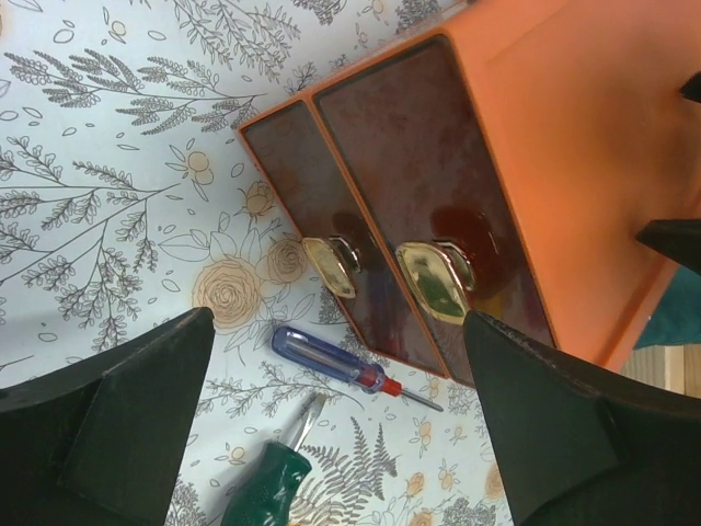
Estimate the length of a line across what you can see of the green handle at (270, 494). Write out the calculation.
True span ≈ 2.8 cm
Edges: (245, 481), (290, 504)
Span in pixels = √((290 - 245)² + (504 - 481)²) = 51 px
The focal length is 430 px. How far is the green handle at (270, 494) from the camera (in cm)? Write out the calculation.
Depth = focal length × true span / span in pixels = 430 × 2.8 / 51 = 23.6 cm
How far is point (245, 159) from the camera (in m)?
0.23
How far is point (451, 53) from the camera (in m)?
0.12
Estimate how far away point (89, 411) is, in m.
0.08
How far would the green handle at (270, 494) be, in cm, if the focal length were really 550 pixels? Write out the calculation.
Depth = focal length × true span / span in pixels = 550 × 2.8 / 51 = 30.2 cm
